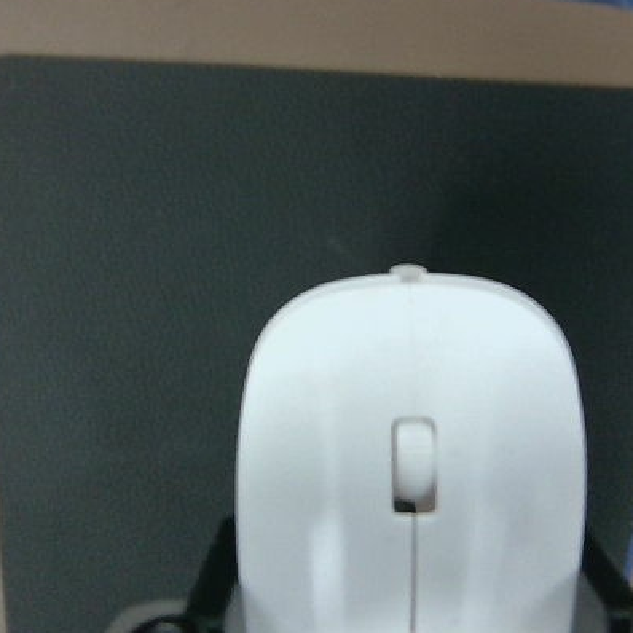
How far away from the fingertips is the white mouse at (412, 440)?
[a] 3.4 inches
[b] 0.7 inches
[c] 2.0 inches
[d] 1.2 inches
c
